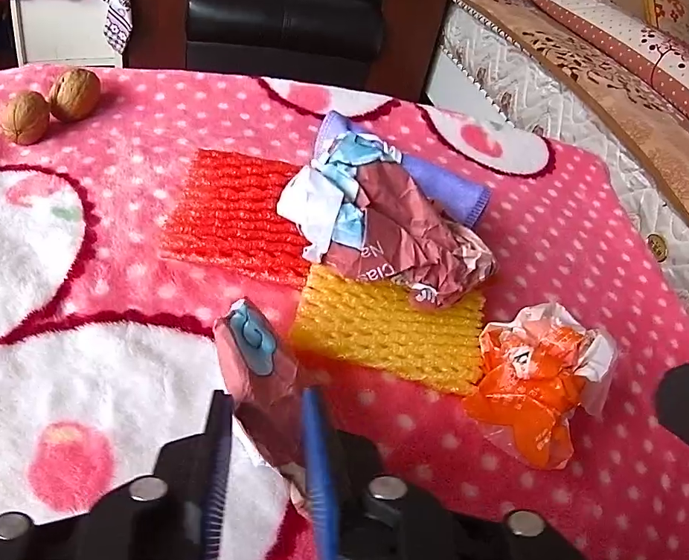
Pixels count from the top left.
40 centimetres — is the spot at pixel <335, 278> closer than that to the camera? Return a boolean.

True

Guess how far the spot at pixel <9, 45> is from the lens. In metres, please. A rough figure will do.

1.36 metres.

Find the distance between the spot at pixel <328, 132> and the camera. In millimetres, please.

235 millimetres.

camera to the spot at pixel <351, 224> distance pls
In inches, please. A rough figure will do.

6 inches.

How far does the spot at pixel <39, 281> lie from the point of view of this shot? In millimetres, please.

163 millimetres.

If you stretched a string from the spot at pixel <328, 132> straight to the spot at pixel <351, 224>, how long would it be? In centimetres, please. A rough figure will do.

10 centimetres.

